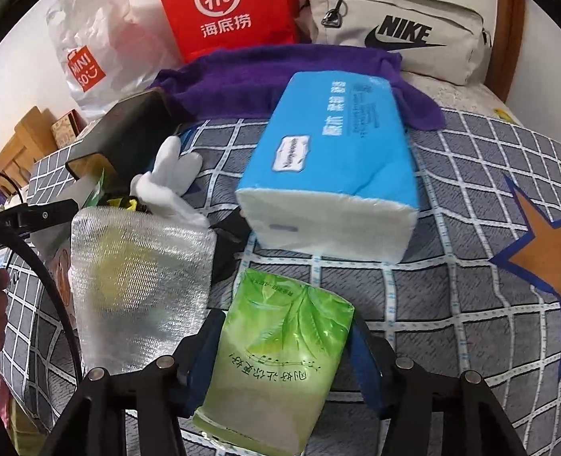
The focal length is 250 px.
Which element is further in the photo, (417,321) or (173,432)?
(417,321)

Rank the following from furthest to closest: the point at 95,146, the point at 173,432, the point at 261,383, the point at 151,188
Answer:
the point at 95,146 > the point at 151,188 > the point at 261,383 > the point at 173,432

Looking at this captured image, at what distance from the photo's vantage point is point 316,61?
33.4cm

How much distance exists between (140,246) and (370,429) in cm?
15.4

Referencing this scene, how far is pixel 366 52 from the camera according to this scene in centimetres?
29.9

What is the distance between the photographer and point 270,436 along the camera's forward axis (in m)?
0.071

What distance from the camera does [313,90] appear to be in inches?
6.33

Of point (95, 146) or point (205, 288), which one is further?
point (95, 146)

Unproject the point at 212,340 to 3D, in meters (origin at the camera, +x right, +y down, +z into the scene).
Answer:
(-0.028, 0.045, 0.089)

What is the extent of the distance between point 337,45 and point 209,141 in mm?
282

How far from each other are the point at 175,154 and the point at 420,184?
19.9 cm

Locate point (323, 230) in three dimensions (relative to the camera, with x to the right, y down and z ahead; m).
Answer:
(0.022, 0.001, 0.125)

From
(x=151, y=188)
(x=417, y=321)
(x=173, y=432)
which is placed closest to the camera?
(x=173, y=432)

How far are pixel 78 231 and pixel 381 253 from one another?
0.565 ft

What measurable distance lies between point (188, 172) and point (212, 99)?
10.6 centimetres

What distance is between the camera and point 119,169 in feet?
0.637

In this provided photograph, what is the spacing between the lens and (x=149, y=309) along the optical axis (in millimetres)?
118

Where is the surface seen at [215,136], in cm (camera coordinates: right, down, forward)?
(-6.9, -9.8, 24.2)

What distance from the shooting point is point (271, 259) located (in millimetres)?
149

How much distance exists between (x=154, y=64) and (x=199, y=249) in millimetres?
461

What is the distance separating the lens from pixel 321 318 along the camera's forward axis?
0.098 metres

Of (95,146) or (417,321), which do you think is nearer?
(417,321)

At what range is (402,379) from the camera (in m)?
0.063
